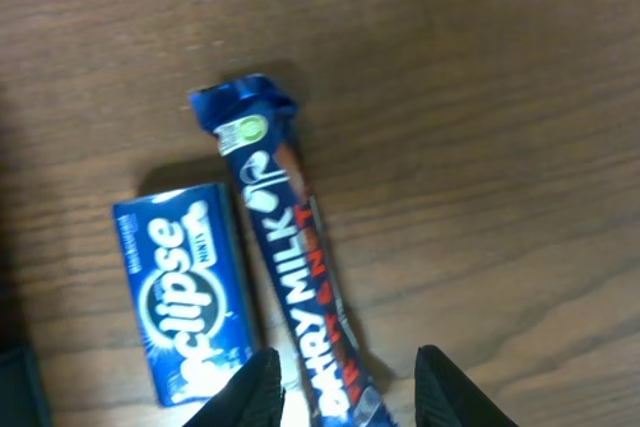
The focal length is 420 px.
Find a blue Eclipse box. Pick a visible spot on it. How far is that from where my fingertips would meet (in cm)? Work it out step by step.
Where the fingertips would meet: pixel (342, 379), depth ≈ 9.5 cm
Blue Eclipse box: pixel (175, 224), depth ≈ 14.5 cm
Ahead = object depth - fingertip depth = 14.5 - 9.5 = 5.0 cm
Right of the fingertips ≈ -5.9 cm
Down from the fingertips ≈ -3.6 cm
Distance = √(ahead² + right² + down²) = √(5.0² + (-5.9)² + (-3.6)²) = 8.5 cm
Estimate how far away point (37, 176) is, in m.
0.164
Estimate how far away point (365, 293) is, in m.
0.172
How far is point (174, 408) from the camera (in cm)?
17.1
